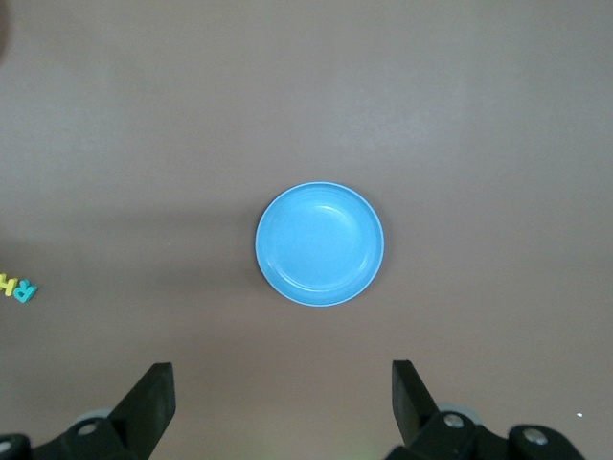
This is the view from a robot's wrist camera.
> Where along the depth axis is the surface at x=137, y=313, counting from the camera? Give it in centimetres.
roughly 62.6 cm
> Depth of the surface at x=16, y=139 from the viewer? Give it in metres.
roughly 0.578 m
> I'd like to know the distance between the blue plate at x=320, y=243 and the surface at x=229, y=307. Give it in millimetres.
roughly 187 mm
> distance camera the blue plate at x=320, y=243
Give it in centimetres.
roughly 59.0 cm
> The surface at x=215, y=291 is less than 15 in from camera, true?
no
